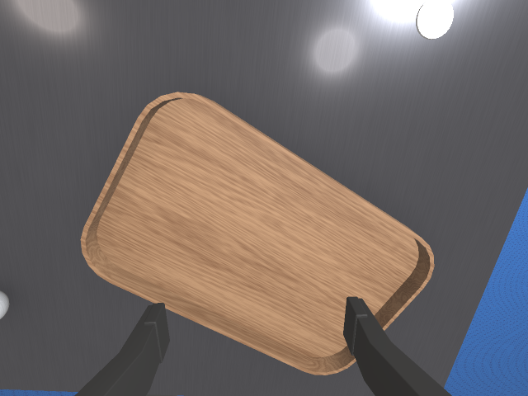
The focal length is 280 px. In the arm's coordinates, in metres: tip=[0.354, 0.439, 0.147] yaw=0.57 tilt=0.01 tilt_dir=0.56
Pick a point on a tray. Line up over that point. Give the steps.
Tray: pixel (247, 236)
Going straight down, the gripper lands at: (254, 242)
Offset right in the picture ≈ -0.005 m
Offset up in the picture ≈ 0.005 m
Picture right, in the arm's axes = (cos(yaw), sin(yaw)) = (cos(0.57), sin(0.57)) = (0.842, 0.540)
Picture up, in the arm's axes = (-sin(yaw), cos(yaw)) = (-0.540, 0.842)
Move = offset right * picture right + offset up * picture up = -0.005 * (0.842, 0.540) + 0.005 * (-0.540, 0.842) = (-0.007, 0.002) m
Target = tip + move = (0.354, 0.439) + (-0.007, 0.002) = (0.347, 0.441) m
Distance to move = sqrt((-0.007)^2 + 0.002^2) = 0.007 m
Lined up before the move (within 0.02 m)? 0.007 < 0.02, so yes
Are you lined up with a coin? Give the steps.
Coin: pixel (434, 18)
Going straight down, the gripper lands at: (254, 242)
Offset right in the picture ≈ 0.124 m
Offset up in the picture ≈ 0.162 m
Picture right, in the arm's axes = (cos(yaw), sin(yaw)) = (cos(0.57), sin(0.57)) = (0.842, 0.540)
Picture up, in the arm's axes = (-sin(yaw), cos(yaw)) = (-0.540, 0.842)
Move = offset right * picture right + offset up * picture up = 0.124 * (0.842, 0.540) + 0.162 * (-0.540, 0.842) = (0.017, 0.203) m
Target = tip + move = (0.354, 0.439) + (0.017, 0.203) = (0.371, 0.642) m
Distance to move = sqrt(0.017^2 + 0.203^2) = 0.204 m
Lined up (within 0.02 m)? 0.204 >= 0.02, so no
